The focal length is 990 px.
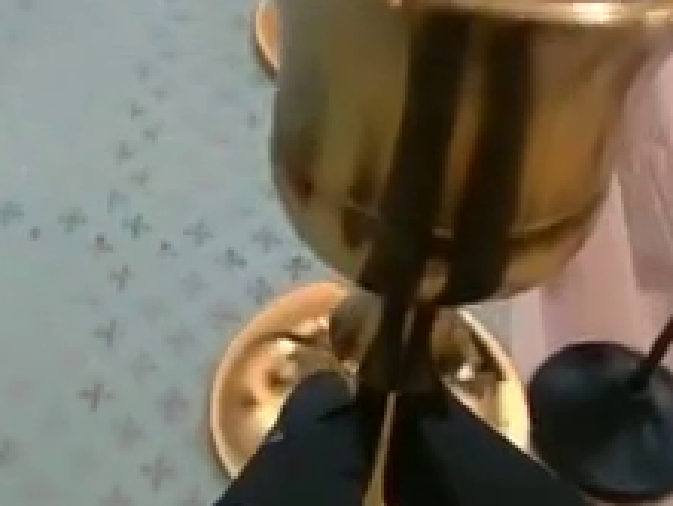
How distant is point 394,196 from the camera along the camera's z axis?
0.267 feet

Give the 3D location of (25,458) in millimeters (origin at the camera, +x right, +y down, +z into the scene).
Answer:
(-64, 42, 199)

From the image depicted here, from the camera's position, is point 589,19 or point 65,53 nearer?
point 589,19

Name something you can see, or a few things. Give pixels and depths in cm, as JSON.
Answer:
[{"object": "held gold holder", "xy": [479, 4], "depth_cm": 6.8}]

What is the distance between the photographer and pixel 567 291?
43.3 cm

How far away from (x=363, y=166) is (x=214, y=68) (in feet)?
0.673

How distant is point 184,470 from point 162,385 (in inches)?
0.82

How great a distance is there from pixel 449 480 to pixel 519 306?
13.93 inches

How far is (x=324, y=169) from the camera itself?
8.4cm

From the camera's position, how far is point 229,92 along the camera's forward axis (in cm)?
27.2

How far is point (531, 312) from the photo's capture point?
424 mm

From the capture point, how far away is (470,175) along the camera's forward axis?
0.079 metres

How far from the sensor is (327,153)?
83 millimetres

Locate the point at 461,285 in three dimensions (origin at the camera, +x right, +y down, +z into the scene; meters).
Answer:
(0.011, 0.003, 0.087)

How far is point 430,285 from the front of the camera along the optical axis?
0.086m

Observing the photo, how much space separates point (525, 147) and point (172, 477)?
143 mm

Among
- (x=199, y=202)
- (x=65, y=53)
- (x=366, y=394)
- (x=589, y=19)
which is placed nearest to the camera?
(x=589, y=19)

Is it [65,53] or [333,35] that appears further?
[65,53]
